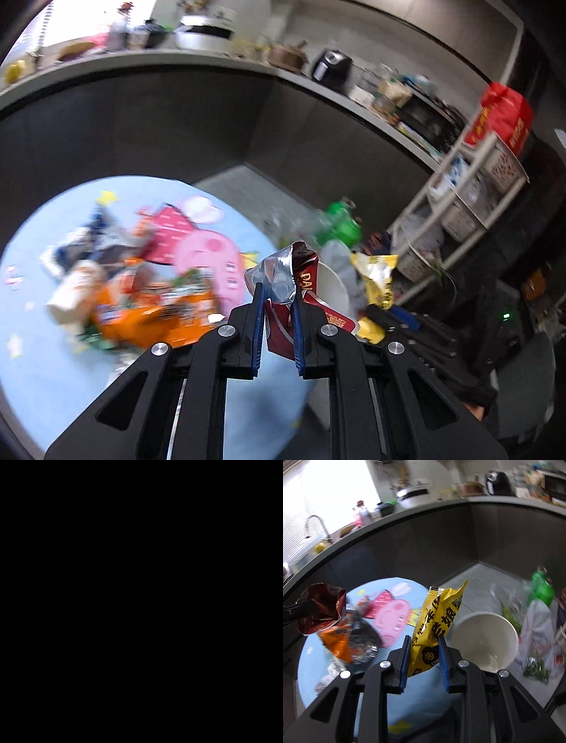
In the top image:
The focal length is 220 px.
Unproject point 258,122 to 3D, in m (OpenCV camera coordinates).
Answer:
(-0.132, -0.811, 1.368)

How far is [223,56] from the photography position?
72.9cm

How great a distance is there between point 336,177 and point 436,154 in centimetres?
68.2

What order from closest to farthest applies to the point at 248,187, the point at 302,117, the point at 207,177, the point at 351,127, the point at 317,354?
the point at 317,354 < the point at 351,127 < the point at 302,117 < the point at 207,177 < the point at 248,187

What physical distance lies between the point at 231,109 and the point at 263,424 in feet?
4.31

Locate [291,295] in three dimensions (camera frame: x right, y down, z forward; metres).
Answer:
(0.007, 0.029, 0.110)

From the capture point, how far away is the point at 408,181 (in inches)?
42.06

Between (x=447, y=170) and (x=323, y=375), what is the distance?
108.7 cm

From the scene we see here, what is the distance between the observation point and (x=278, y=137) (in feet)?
4.47

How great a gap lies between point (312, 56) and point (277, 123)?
27.07 inches

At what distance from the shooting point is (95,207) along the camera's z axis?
0.29m

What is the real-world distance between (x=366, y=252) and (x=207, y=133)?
1059 mm

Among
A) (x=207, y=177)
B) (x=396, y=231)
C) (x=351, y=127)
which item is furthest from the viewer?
(x=207, y=177)

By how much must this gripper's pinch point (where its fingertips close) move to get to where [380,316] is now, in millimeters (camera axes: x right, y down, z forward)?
(104, 45, 63)

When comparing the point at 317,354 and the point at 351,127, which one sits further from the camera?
the point at 351,127

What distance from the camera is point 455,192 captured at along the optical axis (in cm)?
55.9

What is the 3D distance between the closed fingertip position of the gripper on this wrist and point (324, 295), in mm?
471

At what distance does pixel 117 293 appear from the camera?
7.04 inches

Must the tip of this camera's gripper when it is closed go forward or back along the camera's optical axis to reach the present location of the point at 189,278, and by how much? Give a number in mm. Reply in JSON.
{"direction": "forward", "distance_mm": 80}

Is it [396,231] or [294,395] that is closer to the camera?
[294,395]

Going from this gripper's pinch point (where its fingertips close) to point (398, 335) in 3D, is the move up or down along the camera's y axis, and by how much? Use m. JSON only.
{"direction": "down", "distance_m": 0.056}

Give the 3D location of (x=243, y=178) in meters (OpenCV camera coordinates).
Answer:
(-0.249, -0.426, 1.512)

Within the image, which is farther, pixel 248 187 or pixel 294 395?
pixel 248 187

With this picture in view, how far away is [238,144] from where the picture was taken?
4.556ft

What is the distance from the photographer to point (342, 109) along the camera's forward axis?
1.06 meters

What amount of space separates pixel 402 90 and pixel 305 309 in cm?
142.7

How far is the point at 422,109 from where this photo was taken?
101.0 centimetres
